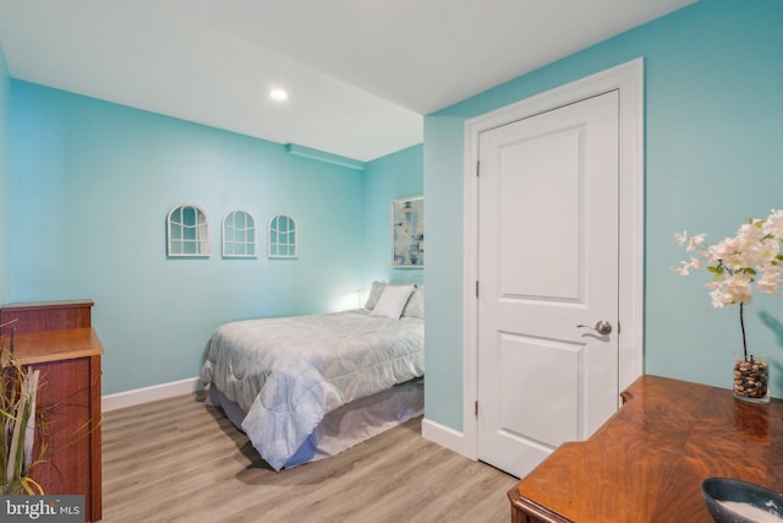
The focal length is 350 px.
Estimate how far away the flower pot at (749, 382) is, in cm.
119.3
